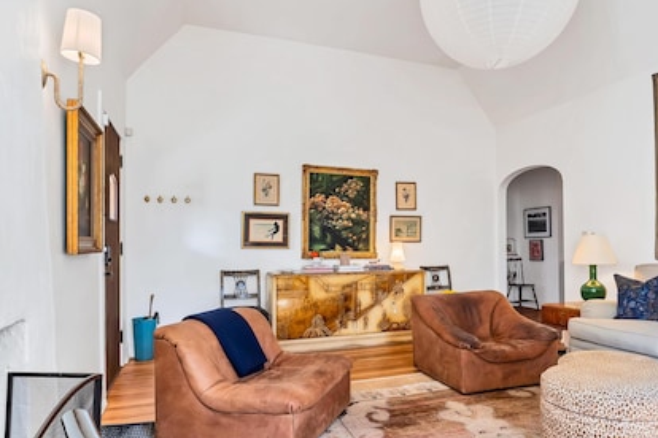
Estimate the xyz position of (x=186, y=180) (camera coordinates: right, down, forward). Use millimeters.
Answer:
(-1549, -414, 5280)

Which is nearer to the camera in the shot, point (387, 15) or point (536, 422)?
point (536, 422)

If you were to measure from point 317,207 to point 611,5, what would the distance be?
363 centimetres

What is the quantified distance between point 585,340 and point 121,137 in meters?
4.86

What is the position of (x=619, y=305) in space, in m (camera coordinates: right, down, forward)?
(2.54, 0.76, 3.77)

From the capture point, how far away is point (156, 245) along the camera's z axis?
5134 millimetres

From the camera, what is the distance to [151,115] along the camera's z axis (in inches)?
206

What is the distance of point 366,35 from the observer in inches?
217

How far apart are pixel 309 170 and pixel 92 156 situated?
2.96m

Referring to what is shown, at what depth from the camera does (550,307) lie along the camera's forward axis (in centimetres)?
451

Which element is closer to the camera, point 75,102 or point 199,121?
point 75,102

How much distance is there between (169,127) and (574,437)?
4780 mm

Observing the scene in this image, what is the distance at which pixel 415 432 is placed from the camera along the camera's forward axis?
2.63 m

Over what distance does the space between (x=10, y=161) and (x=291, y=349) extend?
3775 mm

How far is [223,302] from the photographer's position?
17.3 ft

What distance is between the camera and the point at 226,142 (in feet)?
17.9

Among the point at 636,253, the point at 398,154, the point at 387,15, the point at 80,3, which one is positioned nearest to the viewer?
the point at 80,3

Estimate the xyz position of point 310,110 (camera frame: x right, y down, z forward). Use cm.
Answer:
(-20, -132, 577)

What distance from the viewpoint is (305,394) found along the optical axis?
94.8 inches

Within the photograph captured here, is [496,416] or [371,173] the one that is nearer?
[496,416]

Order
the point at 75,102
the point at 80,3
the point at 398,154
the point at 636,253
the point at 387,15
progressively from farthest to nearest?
the point at 398,154 > the point at 387,15 > the point at 636,253 > the point at 80,3 > the point at 75,102

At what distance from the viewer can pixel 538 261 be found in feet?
26.0

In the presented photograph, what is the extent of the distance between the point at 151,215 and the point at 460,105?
4238 mm
